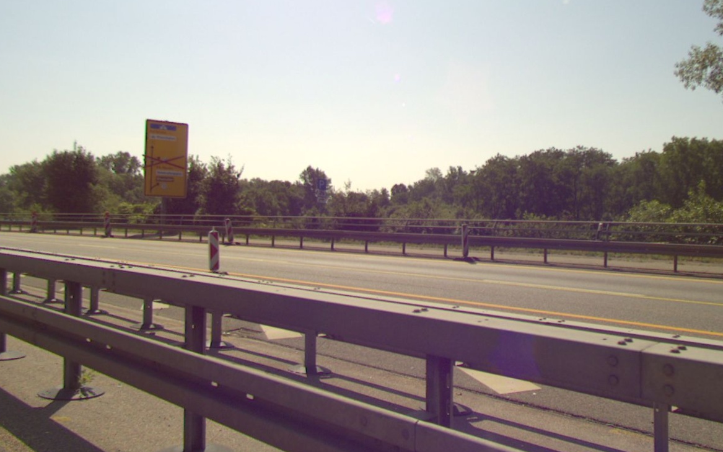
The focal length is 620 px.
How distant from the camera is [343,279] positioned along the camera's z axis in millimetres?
15758

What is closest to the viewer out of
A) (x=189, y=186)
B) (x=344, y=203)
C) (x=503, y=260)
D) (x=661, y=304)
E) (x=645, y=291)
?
(x=661, y=304)

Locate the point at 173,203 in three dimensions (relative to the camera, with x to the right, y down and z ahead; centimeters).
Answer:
(-1386, -172, 4736)

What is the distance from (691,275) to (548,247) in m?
4.34

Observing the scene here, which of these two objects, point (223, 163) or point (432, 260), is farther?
point (223, 163)

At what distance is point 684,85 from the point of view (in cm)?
2317

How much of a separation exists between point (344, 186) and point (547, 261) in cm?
1641

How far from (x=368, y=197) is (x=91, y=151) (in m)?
33.1

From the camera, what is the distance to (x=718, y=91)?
2304 centimetres

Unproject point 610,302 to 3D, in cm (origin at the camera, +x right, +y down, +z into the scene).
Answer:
(480, 143, 1160)

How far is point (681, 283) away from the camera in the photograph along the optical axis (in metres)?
13.9

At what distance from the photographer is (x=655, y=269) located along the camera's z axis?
54.9ft

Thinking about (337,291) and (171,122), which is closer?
(337,291)

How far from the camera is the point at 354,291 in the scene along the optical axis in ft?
44.8

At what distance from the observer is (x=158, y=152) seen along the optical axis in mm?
43659

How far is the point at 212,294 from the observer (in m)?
13.7

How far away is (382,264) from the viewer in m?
19.4

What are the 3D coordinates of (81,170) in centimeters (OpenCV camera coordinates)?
(-2344, -461, 5428)

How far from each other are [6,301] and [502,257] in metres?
14.7

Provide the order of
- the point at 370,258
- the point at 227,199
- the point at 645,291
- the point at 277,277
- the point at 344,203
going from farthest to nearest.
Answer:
the point at 227,199 > the point at 344,203 > the point at 370,258 > the point at 277,277 > the point at 645,291

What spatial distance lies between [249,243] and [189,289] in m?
15.3

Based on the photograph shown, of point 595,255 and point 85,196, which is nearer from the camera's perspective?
point 595,255

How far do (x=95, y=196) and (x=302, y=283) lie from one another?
4446 centimetres
